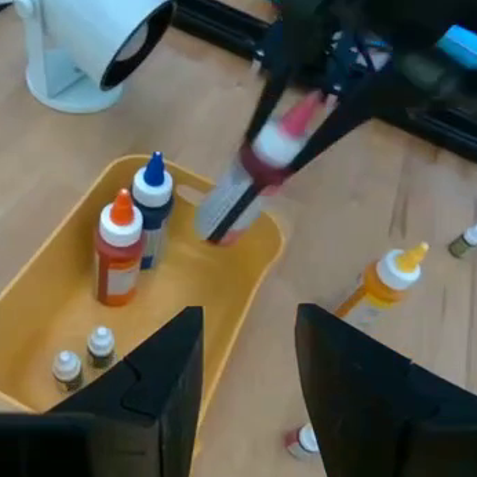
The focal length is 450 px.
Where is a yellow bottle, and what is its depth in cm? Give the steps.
Position in the image: (392, 273)
Opposite edges: (367, 267), (402, 297)
Span in the image = √((402 − 367)² + (297 − 267)²) = 46 px
Actual span ≈ 3.2 cm
Distance = focal length × actual span / span in the image = 450 × 3.2 / 46 = 31.3 cm
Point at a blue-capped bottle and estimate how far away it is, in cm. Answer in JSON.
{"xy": [153, 181], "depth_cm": 30.7}
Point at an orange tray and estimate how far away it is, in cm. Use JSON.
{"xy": [39, 320], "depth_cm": 31.6}
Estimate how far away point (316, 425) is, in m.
0.088
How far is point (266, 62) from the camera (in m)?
0.574
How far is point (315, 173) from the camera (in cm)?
49.9
